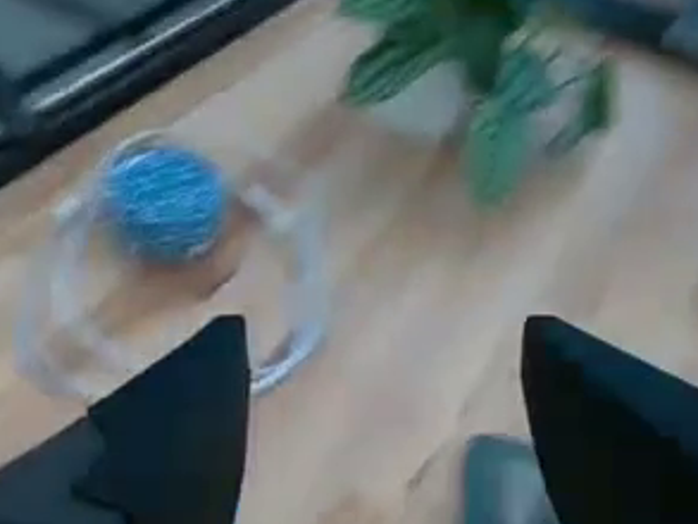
What is the Euclidean distance between the spot at pixel <501, 89> and the spot at pixel <499, 110>, in meters? ~0.013 metres.
what depth is the spot at pixel <601, 484> at
Give it in meters. ~0.085 metres.
Order the spot at pixel <499, 110> and the spot at pixel <425, 468> by distance to the camera: which is closest? The spot at pixel <425, 468>.
